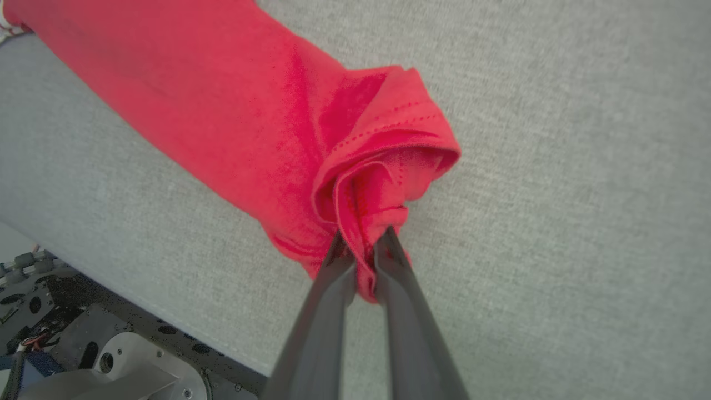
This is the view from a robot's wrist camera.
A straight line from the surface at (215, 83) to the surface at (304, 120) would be fifty-two millimetres long.
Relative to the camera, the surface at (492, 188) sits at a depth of one hundred fifteen millimetres.
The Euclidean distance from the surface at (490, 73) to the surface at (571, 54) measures thirty-six millimetres.
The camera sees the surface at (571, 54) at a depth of one hundred fifteen millimetres.
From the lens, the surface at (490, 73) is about one hundred nineteen millimetres away.
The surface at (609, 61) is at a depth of one hundred thirteen millimetres.
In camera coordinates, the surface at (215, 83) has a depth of one hundred thirty-six millimetres.
